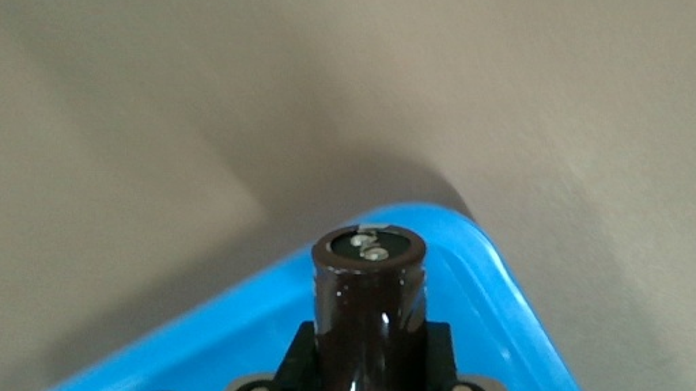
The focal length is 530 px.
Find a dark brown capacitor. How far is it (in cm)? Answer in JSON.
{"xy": [367, 345], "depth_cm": 12.8}
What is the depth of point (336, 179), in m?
0.23
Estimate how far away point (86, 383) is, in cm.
21.6
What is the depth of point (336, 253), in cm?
13.5
